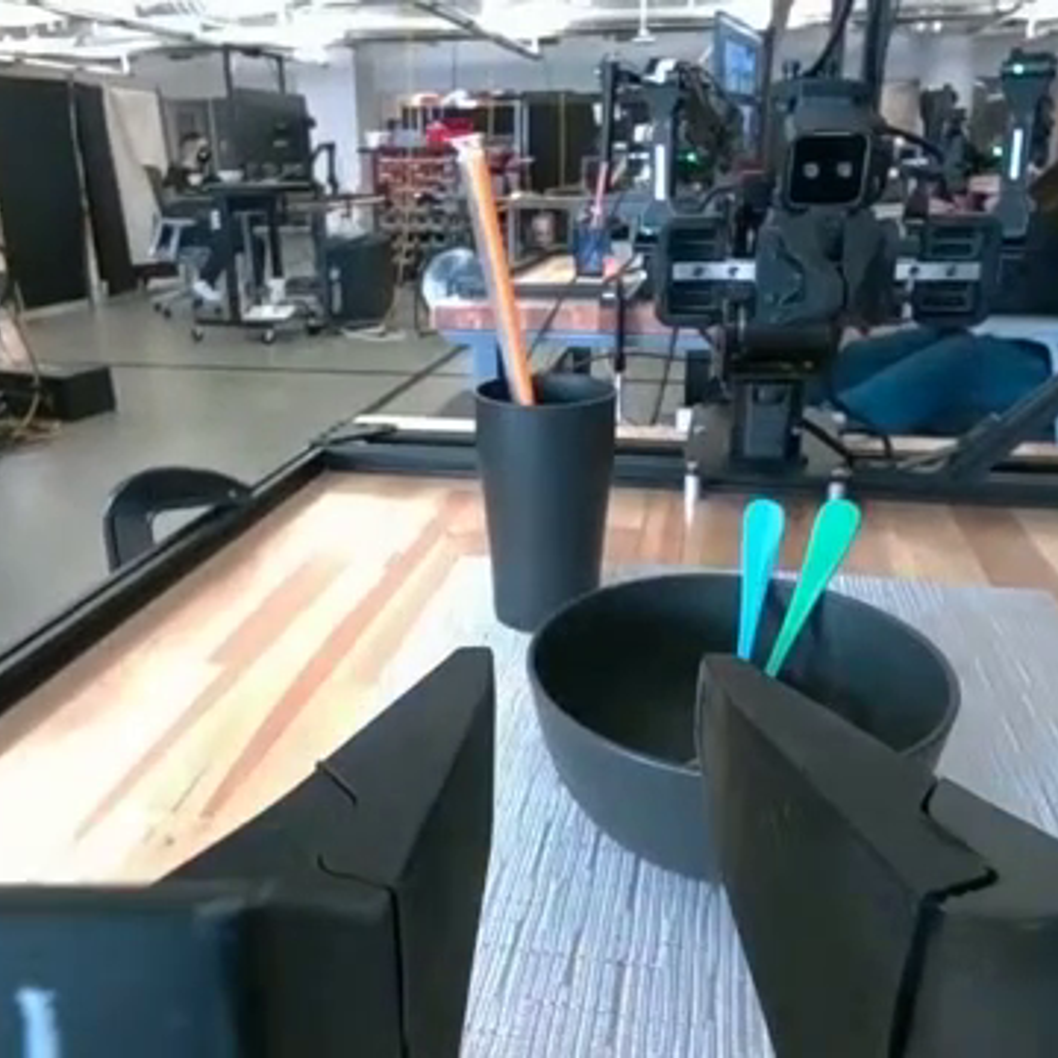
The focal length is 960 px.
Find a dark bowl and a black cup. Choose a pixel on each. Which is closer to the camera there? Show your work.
Dark bowl: at (615, 656), depth ≈ 40.5 cm
Black cup: at (551, 442), depth ≈ 48.7 cm
Depths: 40.5 < 48.7
Closer to the camera: dark bowl
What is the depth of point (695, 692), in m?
0.415
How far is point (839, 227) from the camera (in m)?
0.549
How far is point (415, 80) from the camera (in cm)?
467.0
